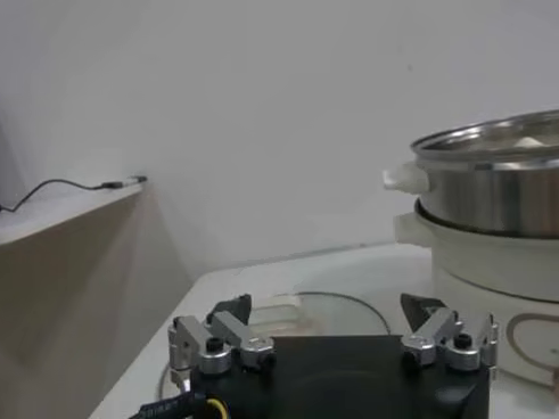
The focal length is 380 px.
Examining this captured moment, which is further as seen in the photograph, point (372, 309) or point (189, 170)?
point (189, 170)

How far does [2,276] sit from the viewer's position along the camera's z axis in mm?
894

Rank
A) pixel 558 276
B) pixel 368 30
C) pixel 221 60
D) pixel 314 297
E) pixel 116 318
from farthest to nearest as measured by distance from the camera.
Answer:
1. pixel 116 318
2. pixel 221 60
3. pixel 368 30
4. pixel 314 297
5. pixel 558 276

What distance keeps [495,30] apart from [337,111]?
303 mm

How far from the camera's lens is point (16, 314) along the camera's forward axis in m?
0.918

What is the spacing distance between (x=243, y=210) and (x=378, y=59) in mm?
385

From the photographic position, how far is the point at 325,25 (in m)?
0.658

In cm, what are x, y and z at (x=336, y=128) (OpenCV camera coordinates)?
(10.8, -15.3, 70.2)

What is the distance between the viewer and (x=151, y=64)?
72.1 centimetres

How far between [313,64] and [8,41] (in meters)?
0.584

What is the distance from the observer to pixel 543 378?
0.973ft

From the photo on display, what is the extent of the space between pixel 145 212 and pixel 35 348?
47.0 cm

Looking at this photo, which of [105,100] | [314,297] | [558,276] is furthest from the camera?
[105,100]

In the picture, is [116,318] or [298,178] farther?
[116,318]

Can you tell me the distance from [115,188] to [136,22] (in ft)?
1.008

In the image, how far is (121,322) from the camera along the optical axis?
88.5 cm

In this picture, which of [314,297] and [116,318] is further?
[116,318]

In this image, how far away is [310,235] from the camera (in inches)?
30.19

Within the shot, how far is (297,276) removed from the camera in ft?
2.243

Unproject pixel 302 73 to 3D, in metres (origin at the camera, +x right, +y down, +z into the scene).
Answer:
(0.043, -0.249, 0.685)

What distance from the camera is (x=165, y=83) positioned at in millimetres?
727

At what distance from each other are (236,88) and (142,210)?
0.319 m

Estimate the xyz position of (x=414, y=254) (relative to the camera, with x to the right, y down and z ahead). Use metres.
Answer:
(0.246, 0.081, 0.660)
